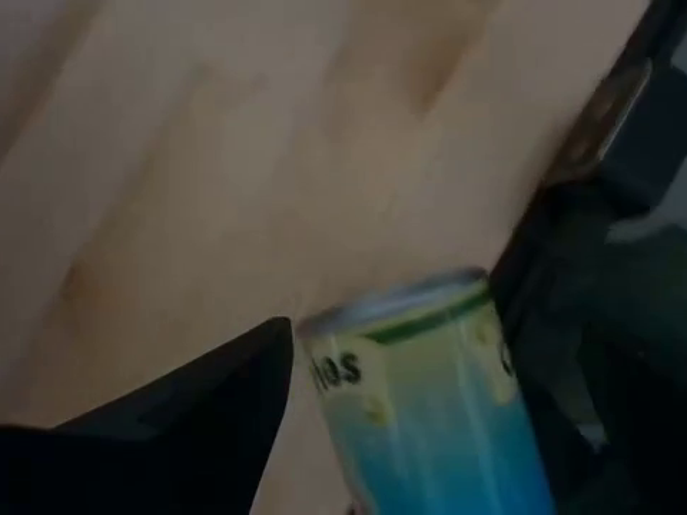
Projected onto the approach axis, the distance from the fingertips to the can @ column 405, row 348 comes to 29 mm.
